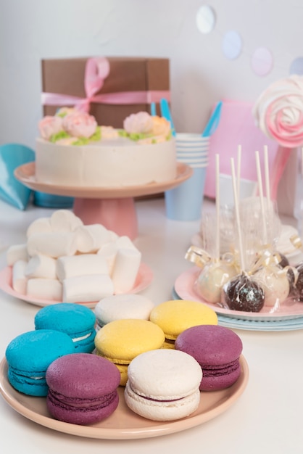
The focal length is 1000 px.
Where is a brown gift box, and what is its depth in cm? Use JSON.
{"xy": [112, 84], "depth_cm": 172.8}
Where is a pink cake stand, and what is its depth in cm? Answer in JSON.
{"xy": [104, 199], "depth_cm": 152.4}
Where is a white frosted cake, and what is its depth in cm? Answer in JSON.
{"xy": [104, 151], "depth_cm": 144.4}
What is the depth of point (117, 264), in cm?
128.4
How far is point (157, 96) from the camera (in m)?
1.734
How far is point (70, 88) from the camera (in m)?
1.767
